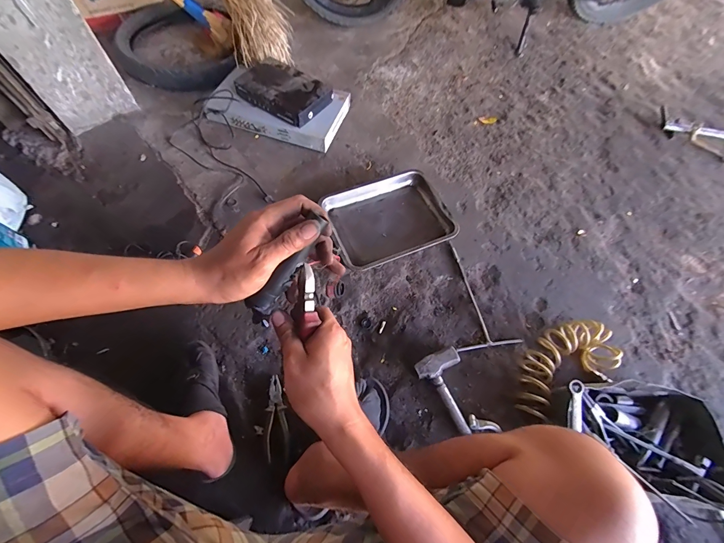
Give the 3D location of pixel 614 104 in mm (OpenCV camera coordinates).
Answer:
(962, -635, 1267)

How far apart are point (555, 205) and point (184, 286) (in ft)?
3.593

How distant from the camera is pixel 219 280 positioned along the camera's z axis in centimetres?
32.5

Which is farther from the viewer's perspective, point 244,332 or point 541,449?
point 244,332

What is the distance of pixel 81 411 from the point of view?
1.130ft

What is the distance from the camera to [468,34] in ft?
4.725

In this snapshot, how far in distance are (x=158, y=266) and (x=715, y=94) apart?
195.2 cm

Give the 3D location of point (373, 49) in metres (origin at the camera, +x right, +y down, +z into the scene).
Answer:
(0.046, -0.923, 1.383)

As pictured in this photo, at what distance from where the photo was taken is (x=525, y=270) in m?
0.939

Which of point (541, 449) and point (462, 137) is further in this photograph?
point (462, 137)

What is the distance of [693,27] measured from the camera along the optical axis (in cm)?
150.5

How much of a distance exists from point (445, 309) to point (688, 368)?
0.610m

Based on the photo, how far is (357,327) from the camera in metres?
0.856

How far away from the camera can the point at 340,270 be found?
39.0 cm

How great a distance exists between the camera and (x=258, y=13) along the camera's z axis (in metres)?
1.070

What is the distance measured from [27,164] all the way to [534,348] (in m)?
1.551

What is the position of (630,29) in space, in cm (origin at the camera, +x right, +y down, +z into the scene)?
(119.2, -107.6, 147.8)

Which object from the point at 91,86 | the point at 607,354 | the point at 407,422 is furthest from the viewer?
the point at 91,86

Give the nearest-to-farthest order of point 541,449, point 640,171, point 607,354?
point 541,449, point 607,354, point 640,171

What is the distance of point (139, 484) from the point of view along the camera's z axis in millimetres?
360

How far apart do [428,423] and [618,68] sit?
1.613 metres

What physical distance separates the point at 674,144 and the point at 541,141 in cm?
45.5
